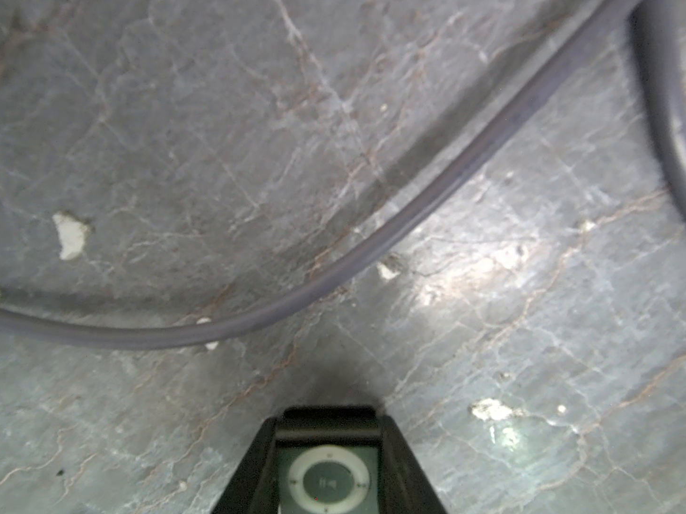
| pixel (x=382, y=497) distance from viewpoint | 8.4 cm. |
| dist pixel (x=614, y=208) to pixel (x=199, y=350) | 10.0 cm. |
| distance pixel (x=382, y=497) to pixel (x=268, y=106) | 9.3 cm. |
| estimated depth of pixel (x=614, y=208) | 7.3 cm. |
| pixel (x=634, y=166) depth from viewpoint | 7.0 cm. |
| spatial distance pixel (x=675, y=222) to pixel (x=586, y=374) | 3.9 cm. |
